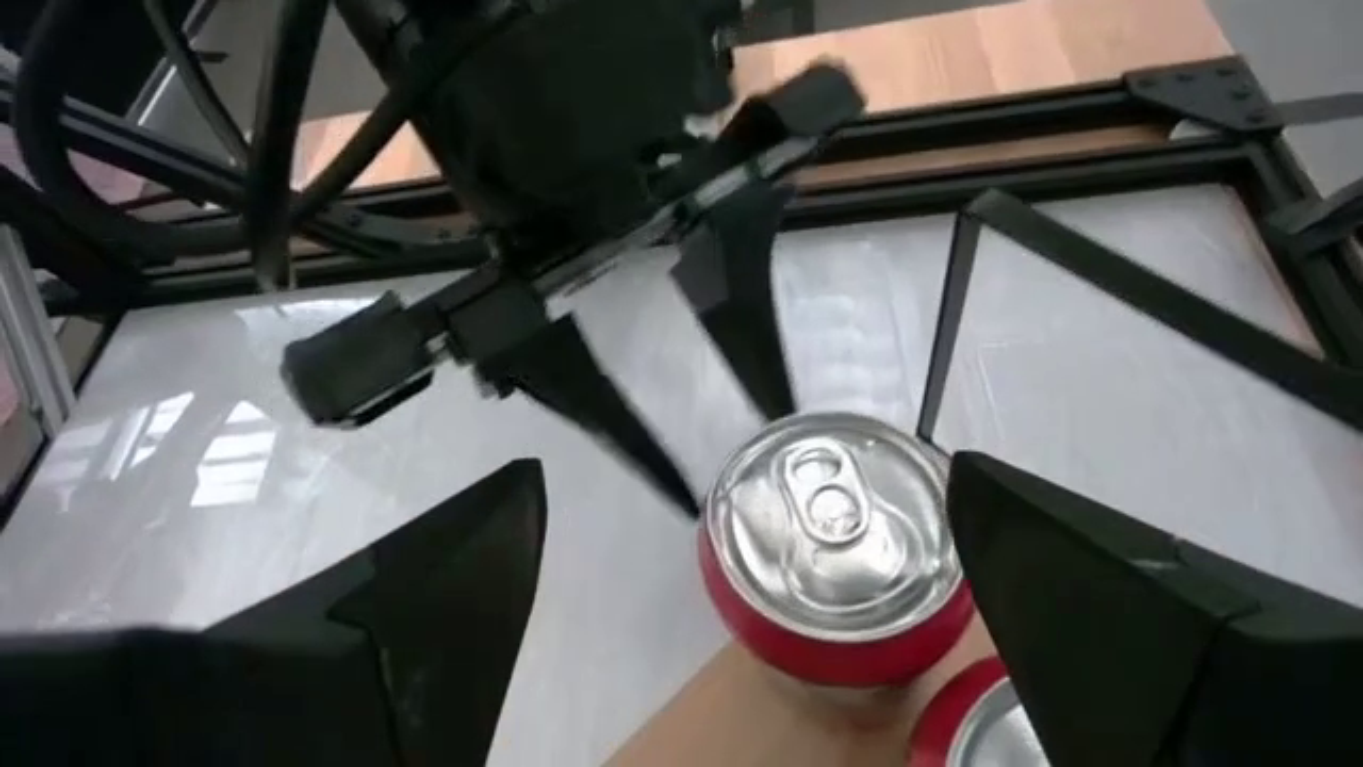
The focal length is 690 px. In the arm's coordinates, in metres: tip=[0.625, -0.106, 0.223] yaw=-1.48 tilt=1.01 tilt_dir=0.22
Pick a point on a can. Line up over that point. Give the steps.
Can: at (831, 565)
Where the gripper would land: (774, 598)
Offset right in the image ≈ 0.013 m
Offset up in the image ≈ 0.006 m
Image right, in the arm's axes = (cos(yaw), sin(yaw)) = (cos(-1.48), sin(-1.48)) = (0.091, -0.996)
Image up, in the arm's axes = (-sin(yaw), cos(yaw)) = (0.996, 0.091)
Move = offset right × image right + offset up × image up = 0.013 × (0.091, -0.996) + 0.006 × (0.996, 0.091) = (0.007, -0.012) m
New position = tip + move = (0.625, -0.106) + (0.007, -0.012) = (0.632, -0.118) m
Distance to move = √(0.007² + (-0.012)²) = 0.014 m
Lined up to begin with (within 0.02 m)? 0.014 < 0.02, so yes
